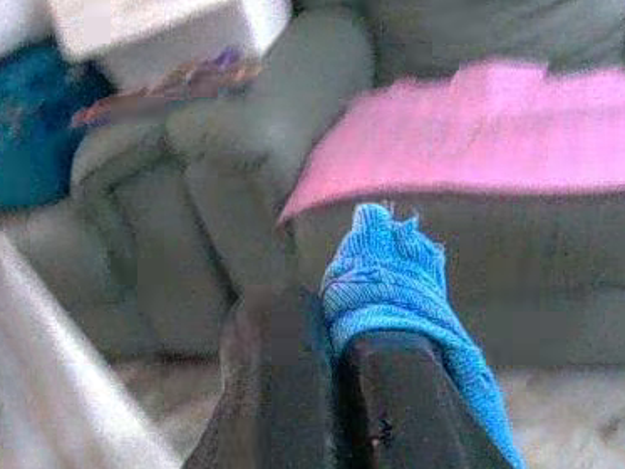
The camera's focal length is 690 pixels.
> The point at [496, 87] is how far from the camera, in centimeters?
The camera sees the point at [496, 87] at a depth of 119.6cm.
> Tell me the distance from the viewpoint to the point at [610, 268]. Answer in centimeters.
Seen from the camera, the point at [610, 268] lies at a depth of 98.0cm.
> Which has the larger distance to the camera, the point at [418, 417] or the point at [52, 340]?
Comparing how far the point at [418, 417] and the point at [52, 340] are from the camera, the farther is the point at [52, 340].
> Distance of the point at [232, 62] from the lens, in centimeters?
The distance between the camera and the point at [232, 62] comes out to 127.1cm.
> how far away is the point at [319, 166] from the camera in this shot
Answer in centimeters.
The camera sees the point at [319, 166] at a depth of 109.5cm.
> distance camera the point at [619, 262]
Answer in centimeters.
The range from the camera to the point at [619, 262] is 97.1cm.
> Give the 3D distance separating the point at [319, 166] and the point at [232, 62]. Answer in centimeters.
The Euclidean distance from the point at [319, 166] to the point at [232, 62] measures 31.7cm.
